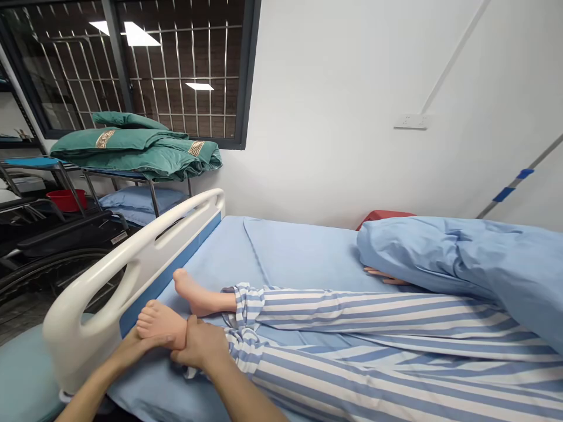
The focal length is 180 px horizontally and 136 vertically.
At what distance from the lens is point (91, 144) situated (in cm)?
79.1

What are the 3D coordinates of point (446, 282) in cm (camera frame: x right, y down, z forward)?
(45.3, 26.7, 63.6)

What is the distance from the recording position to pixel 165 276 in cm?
47.4

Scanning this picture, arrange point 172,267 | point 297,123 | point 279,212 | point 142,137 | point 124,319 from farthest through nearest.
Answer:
point 279,212
point 297,123
point 142,137
point 172,267
point 124,319

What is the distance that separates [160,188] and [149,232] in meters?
1.45

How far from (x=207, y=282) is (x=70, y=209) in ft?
5.42

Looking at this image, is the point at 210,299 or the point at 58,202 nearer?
the point at 210,299

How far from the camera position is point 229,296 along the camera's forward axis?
458 mm

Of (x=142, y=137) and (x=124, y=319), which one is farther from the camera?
(x=142, y=137)

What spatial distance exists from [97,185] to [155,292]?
6.802 ft

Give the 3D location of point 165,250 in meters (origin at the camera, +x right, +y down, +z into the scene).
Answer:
(-0.322, 0.148, 0.452)

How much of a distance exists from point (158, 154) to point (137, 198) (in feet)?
2.09

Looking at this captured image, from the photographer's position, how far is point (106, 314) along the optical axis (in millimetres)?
299

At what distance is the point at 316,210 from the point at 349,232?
1.463ft

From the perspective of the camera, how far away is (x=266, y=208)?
151.6 centimetres

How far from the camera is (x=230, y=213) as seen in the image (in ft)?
5.21

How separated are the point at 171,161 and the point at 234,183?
610 millimetres

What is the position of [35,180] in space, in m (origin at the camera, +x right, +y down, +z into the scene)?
(-2.306, -0.388, 1.244)

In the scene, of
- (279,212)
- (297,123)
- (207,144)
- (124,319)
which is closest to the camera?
(124,319)

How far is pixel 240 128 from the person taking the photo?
1.21m

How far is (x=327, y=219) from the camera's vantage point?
1.52 meters

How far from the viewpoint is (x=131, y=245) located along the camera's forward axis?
333 millimetres
